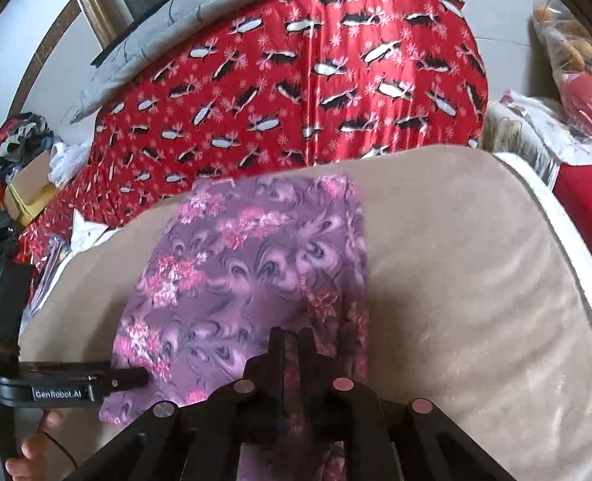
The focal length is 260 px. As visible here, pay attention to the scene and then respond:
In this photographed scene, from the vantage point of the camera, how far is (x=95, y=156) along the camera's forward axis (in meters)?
0.475

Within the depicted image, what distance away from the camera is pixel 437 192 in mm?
223

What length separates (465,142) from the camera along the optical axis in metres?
0.334

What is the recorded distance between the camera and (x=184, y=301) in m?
0.180

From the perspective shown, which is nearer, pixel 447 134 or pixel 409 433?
pixel 409 433

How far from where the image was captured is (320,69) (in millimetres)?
315

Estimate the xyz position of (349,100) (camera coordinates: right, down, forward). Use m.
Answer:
(0.081, -0.208, 0.340)

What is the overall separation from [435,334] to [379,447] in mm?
108

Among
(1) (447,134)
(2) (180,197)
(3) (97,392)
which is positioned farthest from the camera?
(2) (180,197)

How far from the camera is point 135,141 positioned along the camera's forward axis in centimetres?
43.5

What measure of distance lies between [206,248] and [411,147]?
337 mm

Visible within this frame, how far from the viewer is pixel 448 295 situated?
14.8 centimetres

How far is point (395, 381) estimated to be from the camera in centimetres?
12.5

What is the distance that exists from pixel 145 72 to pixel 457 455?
0.563m

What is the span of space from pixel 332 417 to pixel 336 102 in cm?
38.5

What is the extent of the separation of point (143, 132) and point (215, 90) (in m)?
0.182

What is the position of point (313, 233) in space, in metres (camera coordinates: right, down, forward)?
(0.014, -0.006, 0.197)

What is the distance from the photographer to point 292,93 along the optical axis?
1.143 ft

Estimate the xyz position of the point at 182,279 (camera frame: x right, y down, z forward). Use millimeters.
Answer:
(-94, 31, 200)

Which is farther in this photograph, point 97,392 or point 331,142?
point 331,142

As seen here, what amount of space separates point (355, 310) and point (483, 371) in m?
0.092

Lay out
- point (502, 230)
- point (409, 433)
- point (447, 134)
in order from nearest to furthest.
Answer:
1. point (409, 433)
2. point (502, 230)
3. point (447, 134)

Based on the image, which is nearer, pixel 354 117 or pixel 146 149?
pixel 354 117
